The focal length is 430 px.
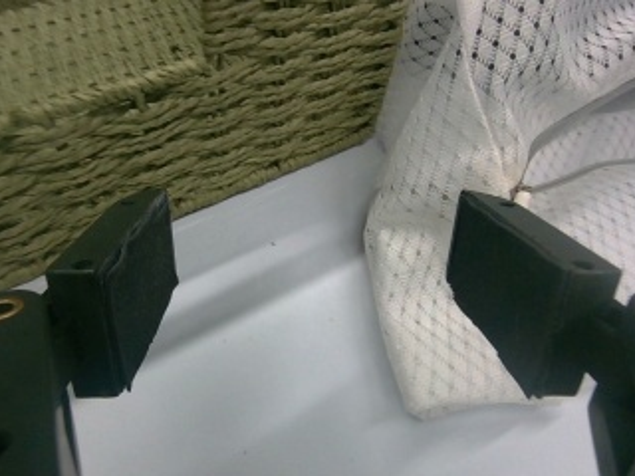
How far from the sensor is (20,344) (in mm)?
62

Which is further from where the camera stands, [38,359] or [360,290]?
[360,290]

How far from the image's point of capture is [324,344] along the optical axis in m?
0.17

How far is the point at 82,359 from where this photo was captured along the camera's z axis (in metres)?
0.07

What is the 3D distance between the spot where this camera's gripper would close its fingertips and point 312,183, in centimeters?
10.7

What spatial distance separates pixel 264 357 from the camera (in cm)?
16.1

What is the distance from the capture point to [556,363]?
84 mm

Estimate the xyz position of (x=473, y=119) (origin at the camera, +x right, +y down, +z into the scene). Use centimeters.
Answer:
(5.8, -4.5, 16.7)

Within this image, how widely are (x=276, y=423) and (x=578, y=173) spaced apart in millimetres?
203

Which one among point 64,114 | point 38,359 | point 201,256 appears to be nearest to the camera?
point 38,359

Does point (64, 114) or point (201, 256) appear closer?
point (64, 114)

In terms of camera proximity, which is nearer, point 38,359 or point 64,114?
point 38,359

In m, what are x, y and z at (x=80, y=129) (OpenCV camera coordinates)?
(-0.077, -0.035, 0.133)

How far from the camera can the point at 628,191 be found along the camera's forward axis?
229 millimetres

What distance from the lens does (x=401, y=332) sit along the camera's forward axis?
0.573ft

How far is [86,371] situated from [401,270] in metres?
0.14

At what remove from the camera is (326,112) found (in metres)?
0.20

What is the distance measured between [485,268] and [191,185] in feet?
0.41

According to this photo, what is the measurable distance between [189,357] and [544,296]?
0.12 meters

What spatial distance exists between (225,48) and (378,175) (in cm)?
10.4

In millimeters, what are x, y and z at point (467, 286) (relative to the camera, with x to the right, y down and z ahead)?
(36, 12, 106)

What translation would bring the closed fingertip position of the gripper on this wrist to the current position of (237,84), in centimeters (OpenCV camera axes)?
(-2.6, -5.2, 4.9)

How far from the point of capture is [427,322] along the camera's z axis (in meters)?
0.18

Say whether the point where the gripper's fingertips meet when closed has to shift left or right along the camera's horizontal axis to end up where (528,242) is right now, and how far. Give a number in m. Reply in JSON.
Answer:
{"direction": "right", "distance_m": 0.045}

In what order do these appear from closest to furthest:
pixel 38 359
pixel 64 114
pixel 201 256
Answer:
1. pixel 38 359
2. pixel 64 114
3. pixel 201 256

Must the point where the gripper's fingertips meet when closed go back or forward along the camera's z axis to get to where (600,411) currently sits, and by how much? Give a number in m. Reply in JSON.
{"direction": "back", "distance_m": 0.032}
